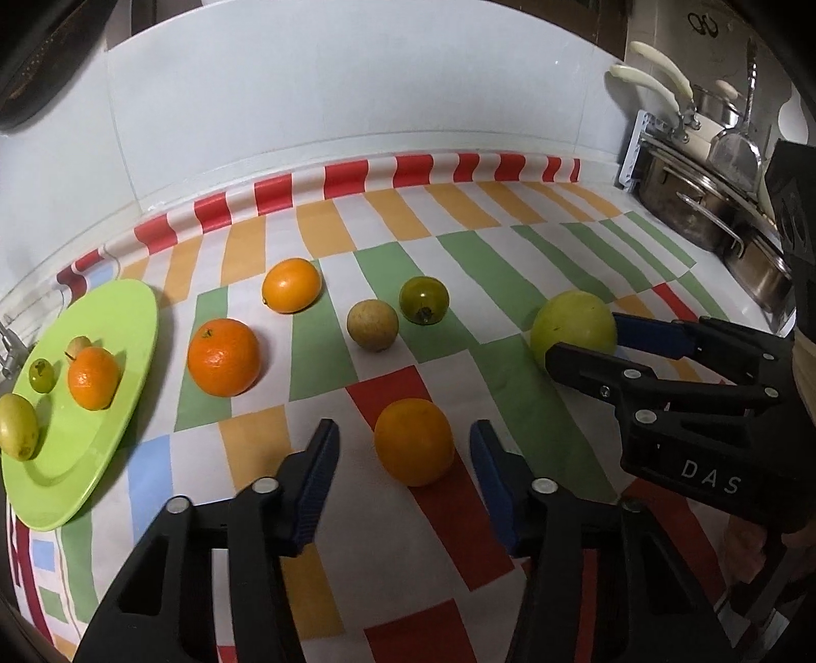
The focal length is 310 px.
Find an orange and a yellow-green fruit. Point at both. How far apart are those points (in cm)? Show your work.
Orange: pixel (414, 447), depth ≈ 11.1 cm
Yellow-green fruit: pixel (372, 323), depth ≈ 15.6 cm
Gap in the image plane ≈ 5.2 cm
Depth gap = 15.6 − 11.1 = 4.5 cm
Total distance = √(gap in the image plane² + depth gap²) = √(5.2² + 4.5²) = 6.9 cm
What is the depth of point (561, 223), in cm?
28.6
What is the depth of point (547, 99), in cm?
29.1
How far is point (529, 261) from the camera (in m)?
0.232
